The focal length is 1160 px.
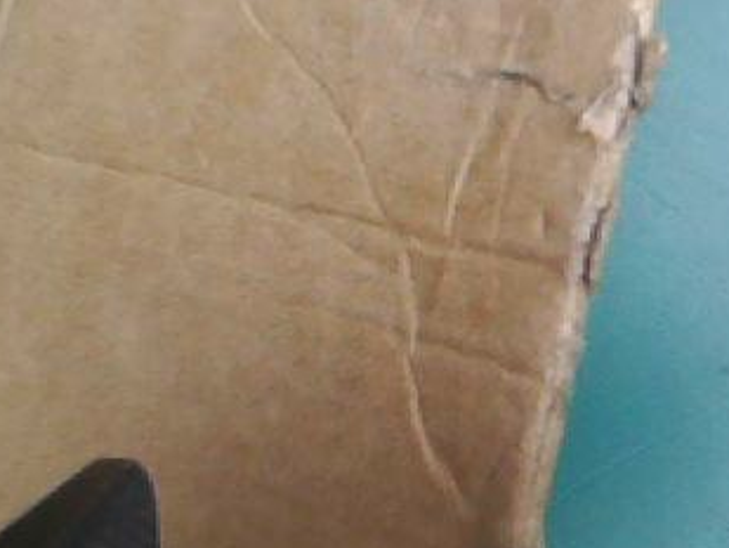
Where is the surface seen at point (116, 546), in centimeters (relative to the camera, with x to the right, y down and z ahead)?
(-2.3, 2.5, 11.1)

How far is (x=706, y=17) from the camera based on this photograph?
0.235m

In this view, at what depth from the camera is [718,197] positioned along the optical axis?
23.4 centimetres

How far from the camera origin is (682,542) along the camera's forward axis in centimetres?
23.4

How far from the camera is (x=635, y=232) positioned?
23.7 cm

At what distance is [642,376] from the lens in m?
0.237

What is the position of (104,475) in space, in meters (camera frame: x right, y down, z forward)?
(-0.025, 0.019, 0.115)

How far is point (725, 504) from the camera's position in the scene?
23.3 cm

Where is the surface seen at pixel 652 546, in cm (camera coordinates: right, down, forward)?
(5.9, 5.6, 23.6)

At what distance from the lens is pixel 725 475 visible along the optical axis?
0.233 m

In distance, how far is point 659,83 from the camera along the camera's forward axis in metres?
0.237

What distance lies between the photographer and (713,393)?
0.766ft
